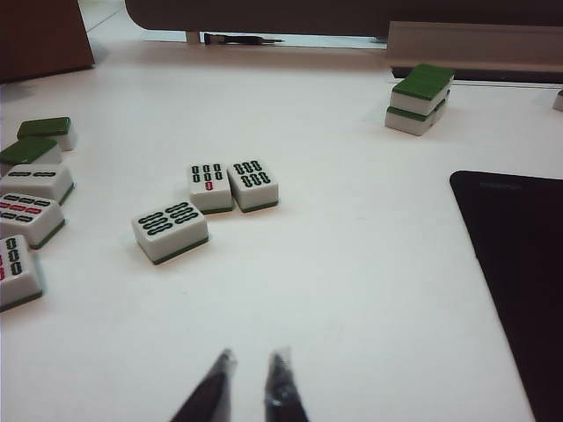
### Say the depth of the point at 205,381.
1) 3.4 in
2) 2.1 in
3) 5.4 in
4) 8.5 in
4

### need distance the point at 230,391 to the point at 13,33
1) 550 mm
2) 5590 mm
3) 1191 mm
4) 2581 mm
1

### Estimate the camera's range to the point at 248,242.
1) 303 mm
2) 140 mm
1

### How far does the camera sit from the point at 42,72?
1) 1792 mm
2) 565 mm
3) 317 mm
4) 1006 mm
2

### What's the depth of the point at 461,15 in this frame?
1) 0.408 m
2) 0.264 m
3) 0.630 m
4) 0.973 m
3

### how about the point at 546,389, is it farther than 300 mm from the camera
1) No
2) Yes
1

